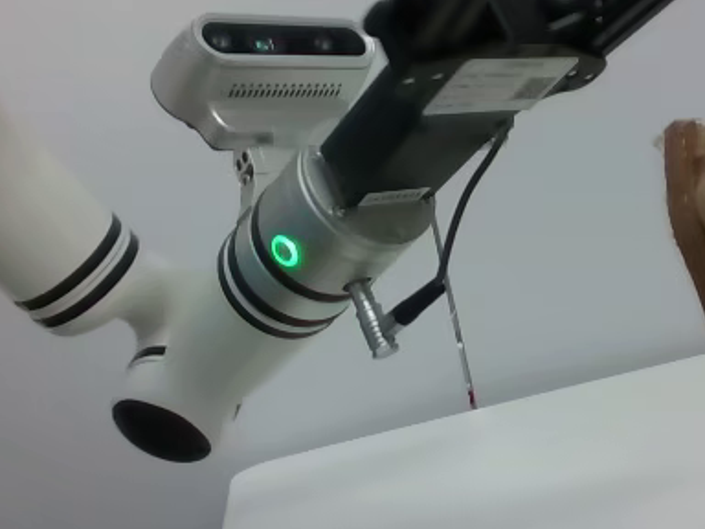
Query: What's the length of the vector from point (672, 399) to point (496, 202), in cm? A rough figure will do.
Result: 20
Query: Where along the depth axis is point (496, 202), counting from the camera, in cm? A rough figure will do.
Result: 84
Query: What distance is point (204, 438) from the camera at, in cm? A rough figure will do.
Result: 58
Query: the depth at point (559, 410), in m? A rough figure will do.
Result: 0.79
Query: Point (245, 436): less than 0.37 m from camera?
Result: No
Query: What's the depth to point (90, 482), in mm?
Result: 842
